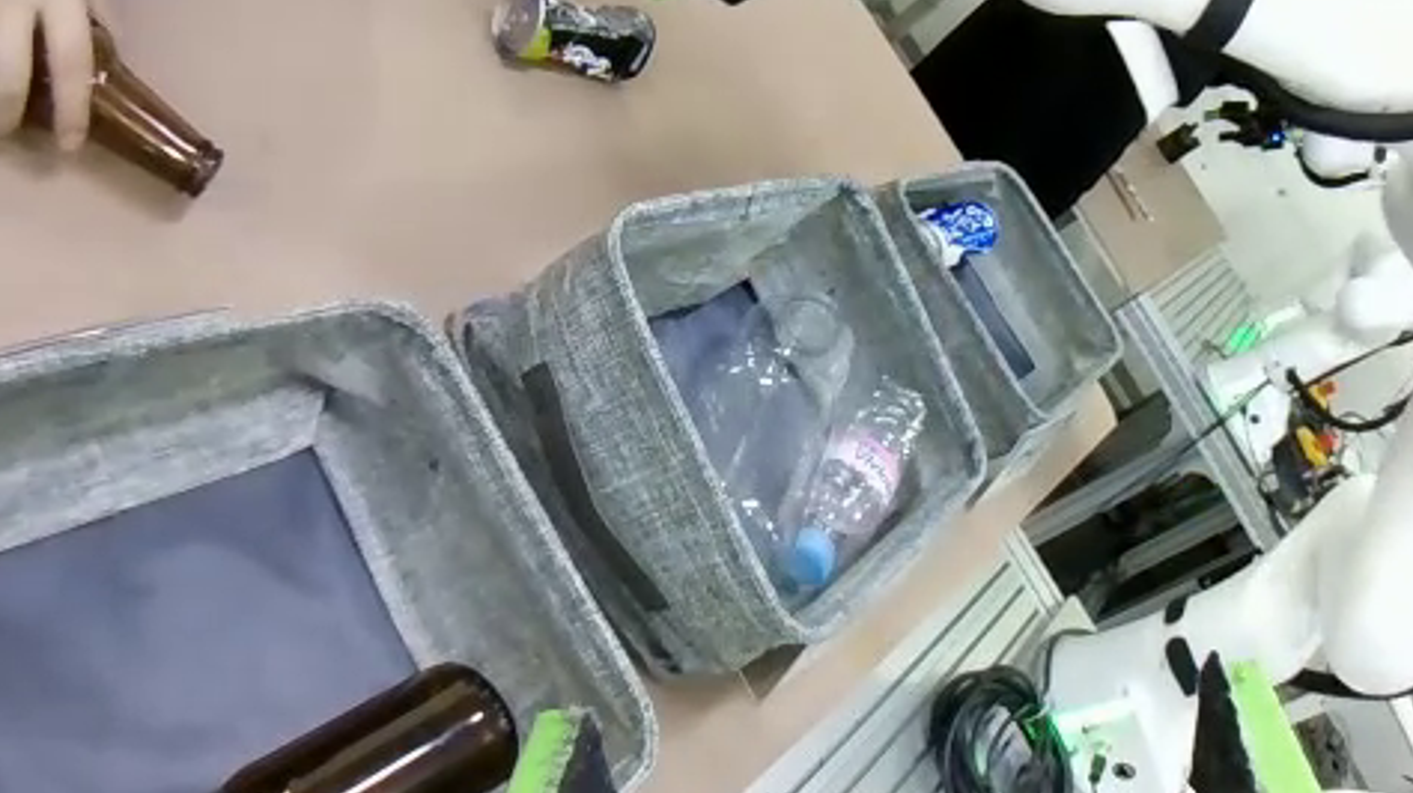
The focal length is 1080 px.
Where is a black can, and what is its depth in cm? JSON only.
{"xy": [600, 40], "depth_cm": 69.1}
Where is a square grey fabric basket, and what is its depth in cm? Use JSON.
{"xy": [567, 365], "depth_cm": 47.8}
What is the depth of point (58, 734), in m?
0.299
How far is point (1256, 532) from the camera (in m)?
1.797
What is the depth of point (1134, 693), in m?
0.951
